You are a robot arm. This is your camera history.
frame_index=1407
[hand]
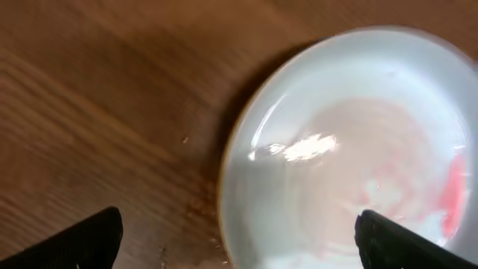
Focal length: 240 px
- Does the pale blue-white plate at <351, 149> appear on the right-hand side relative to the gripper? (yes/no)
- yes
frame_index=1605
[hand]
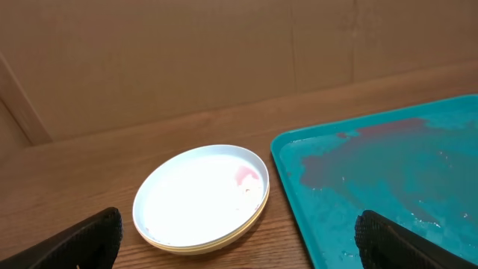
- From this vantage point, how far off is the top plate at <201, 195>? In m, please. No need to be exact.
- 0.34 m, roughly.
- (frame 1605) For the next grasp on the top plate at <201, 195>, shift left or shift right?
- I'd say left.
